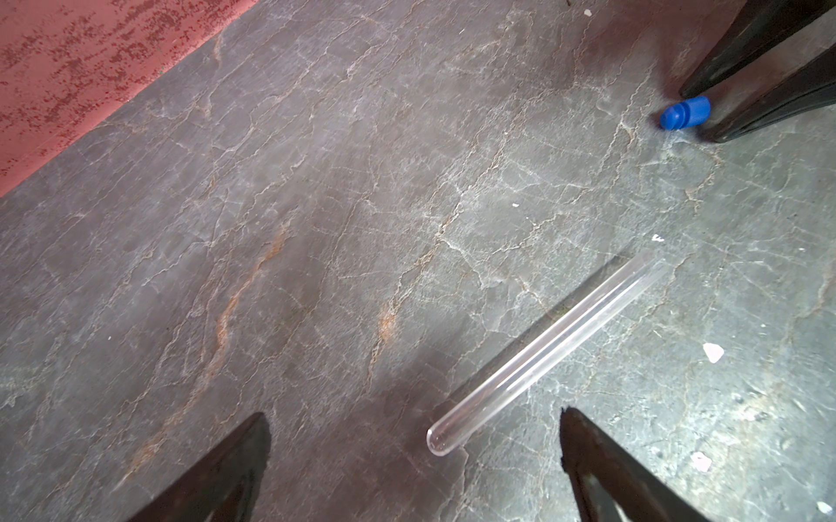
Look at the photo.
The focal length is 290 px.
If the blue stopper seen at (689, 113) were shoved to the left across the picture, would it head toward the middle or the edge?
The middle.
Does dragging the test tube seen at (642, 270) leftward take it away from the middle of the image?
No.
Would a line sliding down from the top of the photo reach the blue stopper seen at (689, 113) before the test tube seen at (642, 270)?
Yes.
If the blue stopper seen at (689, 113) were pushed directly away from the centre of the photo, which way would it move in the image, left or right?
Right.
